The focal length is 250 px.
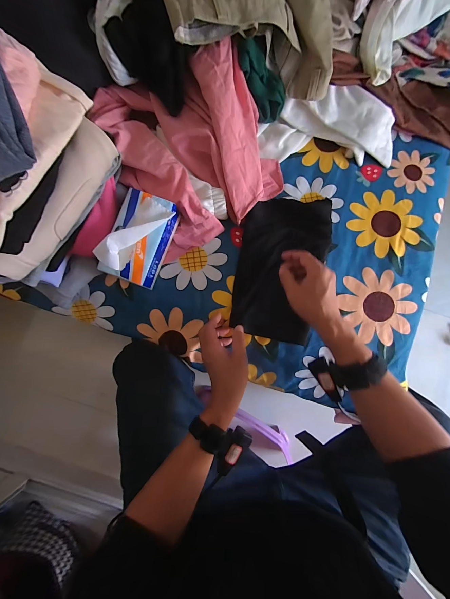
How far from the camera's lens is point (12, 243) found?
0.325 m

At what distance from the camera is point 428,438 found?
1.002 ft

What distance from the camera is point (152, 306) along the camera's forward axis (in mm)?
491

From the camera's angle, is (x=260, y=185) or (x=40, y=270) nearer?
(x=40, y=270)

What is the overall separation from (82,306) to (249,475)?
0.456 meters

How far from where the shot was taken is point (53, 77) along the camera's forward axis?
1.095 feet

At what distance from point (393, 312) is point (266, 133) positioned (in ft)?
1.500

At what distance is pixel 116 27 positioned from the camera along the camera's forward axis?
411mm

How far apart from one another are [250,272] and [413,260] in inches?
14.09

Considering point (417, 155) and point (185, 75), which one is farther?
point (417, 155)

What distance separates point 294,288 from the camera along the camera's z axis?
1.346ft

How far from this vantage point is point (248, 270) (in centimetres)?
48.9

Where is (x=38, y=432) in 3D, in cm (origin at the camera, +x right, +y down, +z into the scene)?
(-73.0, 52.1, 97.1)

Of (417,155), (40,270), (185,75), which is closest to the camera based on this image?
(40,270)

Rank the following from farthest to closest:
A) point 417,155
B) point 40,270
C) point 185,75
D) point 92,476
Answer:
point 92,476 → point 417,155 → point 185,75 → point 40,270

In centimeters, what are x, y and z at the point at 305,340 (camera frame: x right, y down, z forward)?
(15.9, 8.1, 48.8)

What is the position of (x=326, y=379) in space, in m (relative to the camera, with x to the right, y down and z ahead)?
(0.160, 0.126, 0.391)

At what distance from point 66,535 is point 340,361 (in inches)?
37.57

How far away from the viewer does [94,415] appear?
105.4 centimetres

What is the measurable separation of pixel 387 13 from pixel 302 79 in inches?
8.53

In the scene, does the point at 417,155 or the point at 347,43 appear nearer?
the point at 347,43

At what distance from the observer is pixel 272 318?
48.8 centimetres

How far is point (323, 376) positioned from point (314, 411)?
2.083 feet
